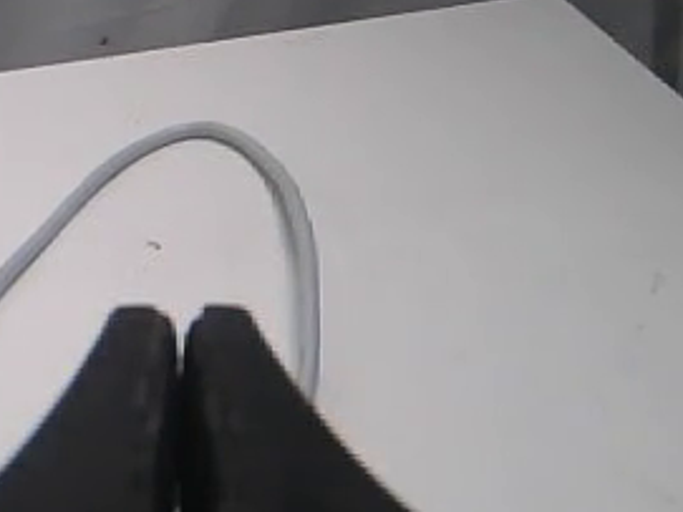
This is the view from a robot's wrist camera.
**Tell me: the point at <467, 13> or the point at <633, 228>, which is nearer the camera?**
the point at <633, 228>

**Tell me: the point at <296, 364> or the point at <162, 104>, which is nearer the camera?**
the point at <296, 364>

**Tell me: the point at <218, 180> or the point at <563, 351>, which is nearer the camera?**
the point at <563, 351>

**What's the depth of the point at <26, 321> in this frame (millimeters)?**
471 mm

